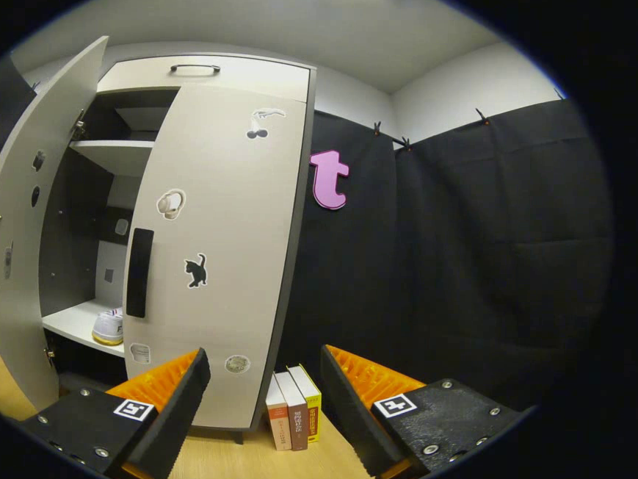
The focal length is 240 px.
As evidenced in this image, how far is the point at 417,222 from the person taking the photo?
104.1cm

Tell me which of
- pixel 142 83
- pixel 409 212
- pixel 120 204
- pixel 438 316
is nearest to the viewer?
pixel 142 83

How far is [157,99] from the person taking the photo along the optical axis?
1.181 feet

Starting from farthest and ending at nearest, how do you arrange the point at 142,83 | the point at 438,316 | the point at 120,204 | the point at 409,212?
the point at 409,212, the point at 438,316, the point at 120,204, the point at 142,83

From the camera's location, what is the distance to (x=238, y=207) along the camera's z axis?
0.347 m

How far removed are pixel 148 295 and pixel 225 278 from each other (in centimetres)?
13.1

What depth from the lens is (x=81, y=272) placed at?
0.395m

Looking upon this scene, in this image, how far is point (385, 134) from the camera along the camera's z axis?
1182mm

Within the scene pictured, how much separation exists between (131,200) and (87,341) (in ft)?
1.694

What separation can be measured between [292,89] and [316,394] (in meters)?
0.736

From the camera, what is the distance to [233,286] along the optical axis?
0.339 meters

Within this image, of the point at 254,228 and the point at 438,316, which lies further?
the point at 438,316

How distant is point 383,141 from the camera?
1.167m

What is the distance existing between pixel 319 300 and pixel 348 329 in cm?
22.2

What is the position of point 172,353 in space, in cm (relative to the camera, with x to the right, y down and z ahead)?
(-22.9, 22.0, 28.7)

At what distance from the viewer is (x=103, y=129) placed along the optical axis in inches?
13.55

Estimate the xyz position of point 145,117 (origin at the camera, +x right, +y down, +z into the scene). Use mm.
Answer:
(-462, -411, 439)

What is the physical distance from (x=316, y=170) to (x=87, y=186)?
83.1cm

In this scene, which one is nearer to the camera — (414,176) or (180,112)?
(180,112)

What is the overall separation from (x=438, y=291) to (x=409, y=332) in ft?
0.797

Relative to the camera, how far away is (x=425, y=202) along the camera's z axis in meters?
1.024

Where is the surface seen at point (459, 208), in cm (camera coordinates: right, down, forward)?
(61.0, -14.6, 86.0)

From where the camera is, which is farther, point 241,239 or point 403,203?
point 403,203
